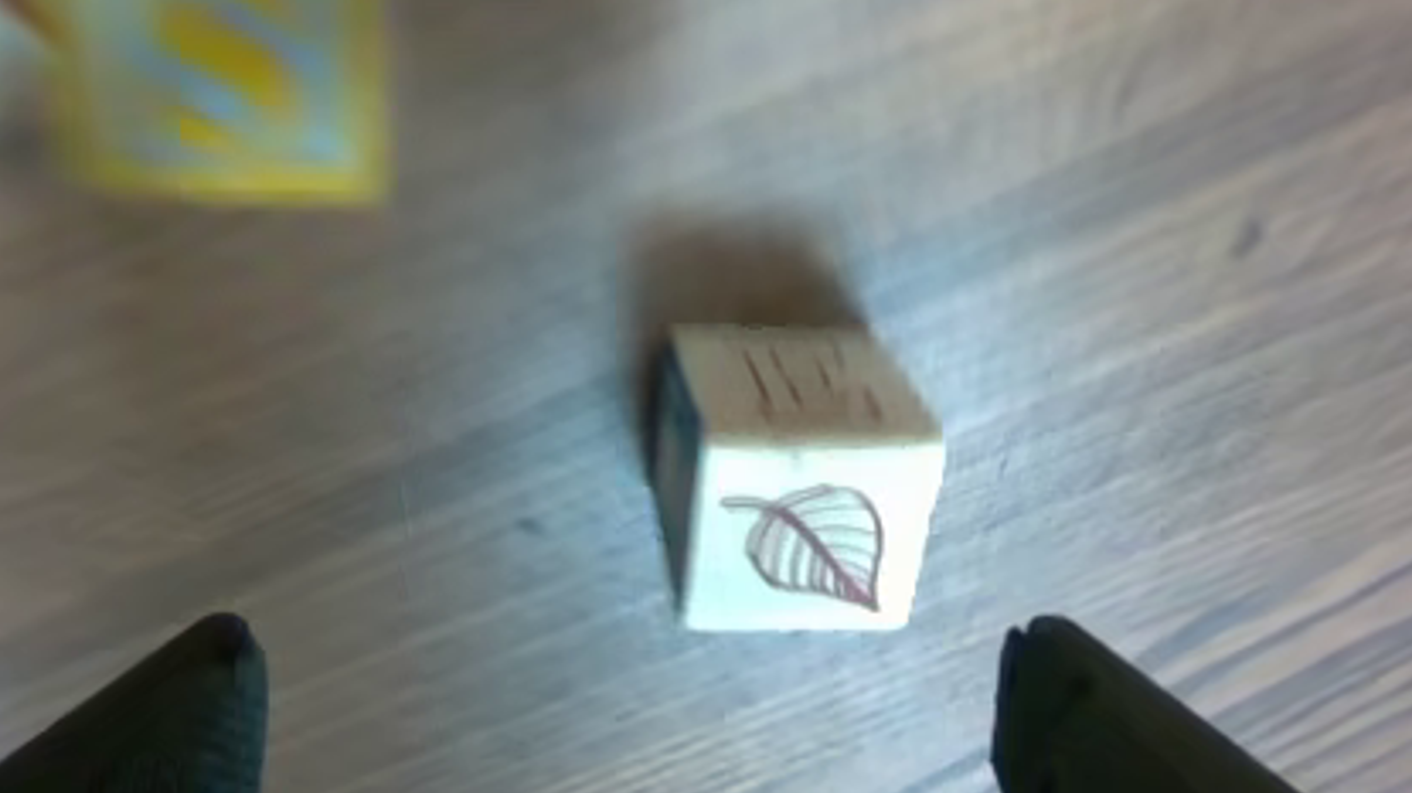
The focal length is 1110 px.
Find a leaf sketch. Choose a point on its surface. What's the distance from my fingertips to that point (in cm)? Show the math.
Where the fingertips would meet: pixel (608, 677), depth ≈ 9.5 cm
Leaf sketch: pixel (814, 532), depth ≈ 13.5 cm
Forward = object depth - fingertip depth = 13.5 - 9.5 = 4.0 cm
Right of the fingertips ≈ 2.5 cm
Down from the fingertips ≈ -0.4 cm
Distance = sqrt(forward^2 + right^2 + down^2) = sqrt(4.0^2 + 2.5^2 + (-0.4)^2) = 4.7 cm
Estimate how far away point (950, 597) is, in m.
0.182
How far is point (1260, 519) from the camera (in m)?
0.181
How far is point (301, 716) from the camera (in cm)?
17.9
